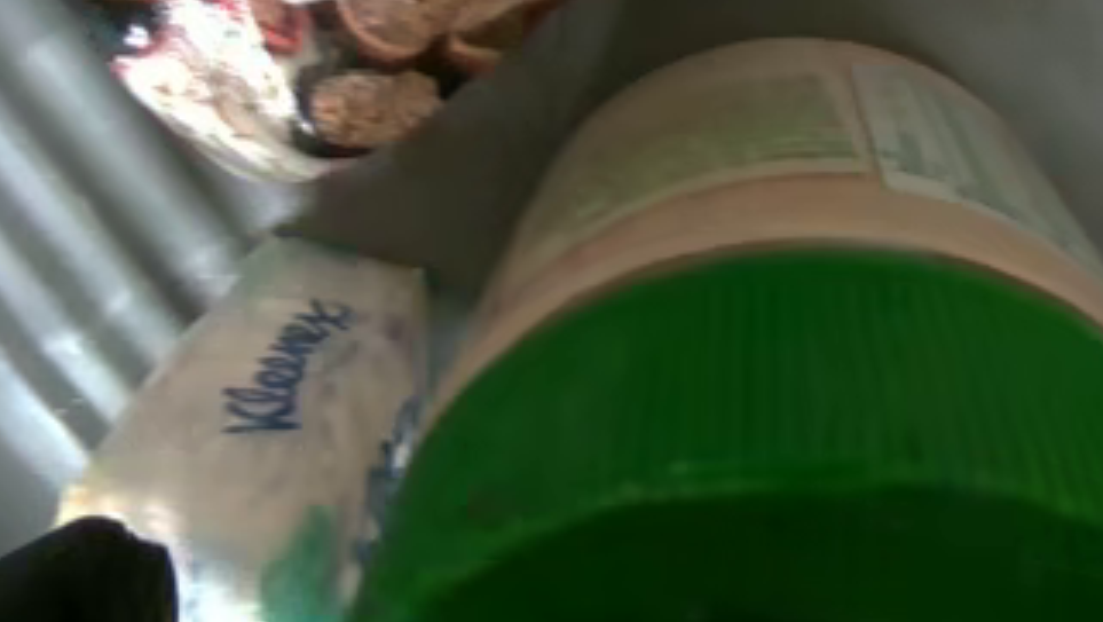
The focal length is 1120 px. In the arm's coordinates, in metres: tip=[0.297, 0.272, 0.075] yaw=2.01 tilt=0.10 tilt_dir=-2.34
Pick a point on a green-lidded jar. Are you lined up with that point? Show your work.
Green-lidded jar: pixel (829, 551)
Spot straight below the gripper: (699, 305)
Error right in the picture ≈ 0.008 m
Error up in the picture ≈ 0.029 m (as if seen from straight overhead; perspective puts the point's pixel below the landing spot)
Picture right, in the arm's axes = (cos(yaw), sin(yaw)) = (cos(2.01), sin(2.01)) = (-0.425, 0.905)
Picture up, in the arm's axes = (-sin(yaw), cos(yaw)) = (-0.905, -0.425)
Move = error right × picture right + error up × picture up = 0.008 × (-0.425, 0.905) + 0.029 × (-0.905, -0.425) = (-0.030, -0.005) m
Goal = tip + move = (0.297, 0.272) + (-0.030, -0.005) = (0.267, 0.267) m
Length of the move = √((-0.030)² + (-0.005)²) = 0.030 m
Lined up (within 0.02 m)? 0.030 ≥ 0.02, so no
